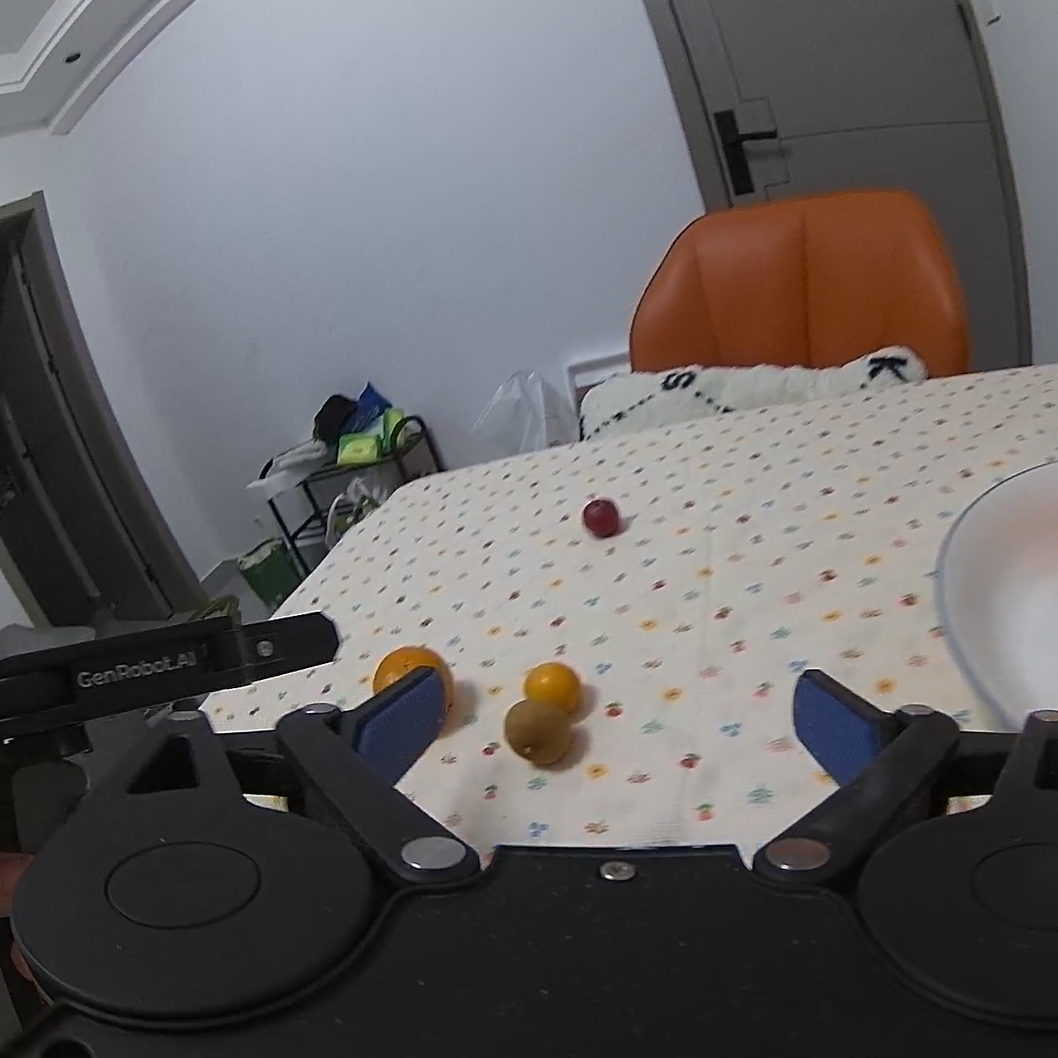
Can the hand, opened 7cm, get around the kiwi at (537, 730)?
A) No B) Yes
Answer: B
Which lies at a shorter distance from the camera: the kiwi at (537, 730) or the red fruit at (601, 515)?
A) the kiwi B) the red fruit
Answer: A
